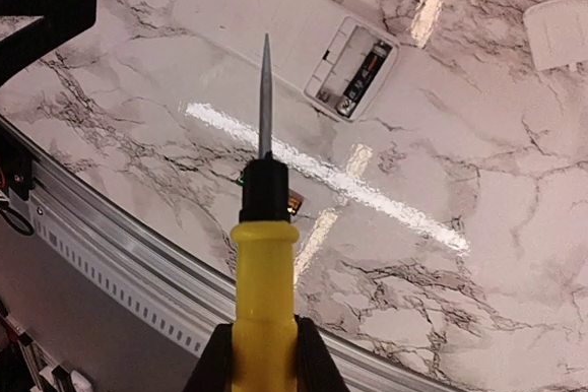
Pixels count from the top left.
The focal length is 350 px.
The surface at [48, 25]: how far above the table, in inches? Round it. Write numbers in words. Five inches.
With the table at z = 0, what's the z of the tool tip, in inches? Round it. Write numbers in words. Five inches.
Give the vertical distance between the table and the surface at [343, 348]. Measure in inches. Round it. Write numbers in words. Zero inches.
